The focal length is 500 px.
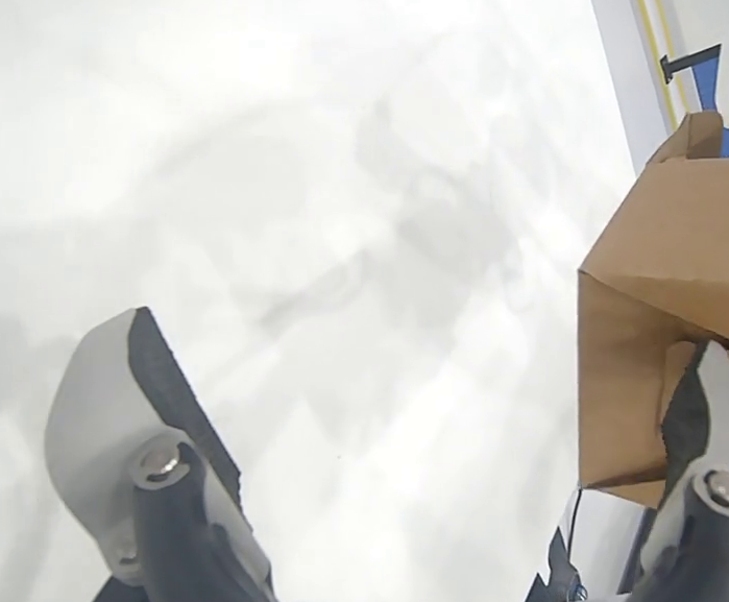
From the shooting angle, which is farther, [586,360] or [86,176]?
[86,176]

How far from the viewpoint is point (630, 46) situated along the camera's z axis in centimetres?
231.2

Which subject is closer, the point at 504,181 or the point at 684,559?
the point at 684,559

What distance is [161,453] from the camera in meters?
0.088

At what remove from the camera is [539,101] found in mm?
467

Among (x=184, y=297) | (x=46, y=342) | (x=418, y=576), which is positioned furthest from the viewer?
(x=418, y=576)

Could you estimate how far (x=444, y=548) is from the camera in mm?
337

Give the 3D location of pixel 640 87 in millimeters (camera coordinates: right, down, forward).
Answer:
(1400, -1105, 2377)

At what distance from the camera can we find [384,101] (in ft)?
1.084

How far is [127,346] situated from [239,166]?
17.3 centimetres

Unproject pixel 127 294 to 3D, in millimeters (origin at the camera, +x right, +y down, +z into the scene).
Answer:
(-96, -2, 222)

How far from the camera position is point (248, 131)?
0.266 meters

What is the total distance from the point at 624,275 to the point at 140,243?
19.5 centimetres

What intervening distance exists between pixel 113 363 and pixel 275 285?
167 mm

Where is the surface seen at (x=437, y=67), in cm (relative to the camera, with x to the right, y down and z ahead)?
(5.3, -17.3, 37.0)

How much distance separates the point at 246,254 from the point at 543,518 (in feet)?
1.166

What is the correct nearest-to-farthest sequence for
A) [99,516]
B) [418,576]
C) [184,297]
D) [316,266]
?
[99,516] → [184,297] → [316,266] → [418,576]

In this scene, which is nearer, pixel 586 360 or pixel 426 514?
pixel 586 360

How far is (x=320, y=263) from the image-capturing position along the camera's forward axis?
28.9 centimetres

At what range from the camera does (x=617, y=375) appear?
11.8 centimetres

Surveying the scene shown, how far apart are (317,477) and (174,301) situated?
118 millimetres

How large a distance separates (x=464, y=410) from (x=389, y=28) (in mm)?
270

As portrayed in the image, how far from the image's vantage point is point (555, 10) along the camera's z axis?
502 mm
